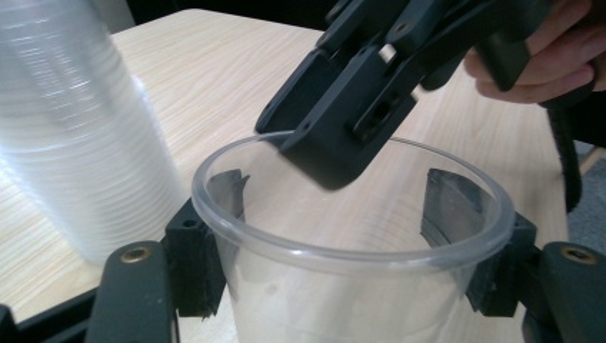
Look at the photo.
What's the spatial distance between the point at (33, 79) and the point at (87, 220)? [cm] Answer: 7.5 centimetres.
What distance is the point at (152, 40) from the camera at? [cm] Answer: 46.3 centimetres.
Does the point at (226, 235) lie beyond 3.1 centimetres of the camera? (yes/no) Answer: Yes.
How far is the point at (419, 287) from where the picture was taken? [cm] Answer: 6.1 centimetres.
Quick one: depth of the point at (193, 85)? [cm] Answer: 36.0 centimetres.
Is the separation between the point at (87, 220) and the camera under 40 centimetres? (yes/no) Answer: Yes.
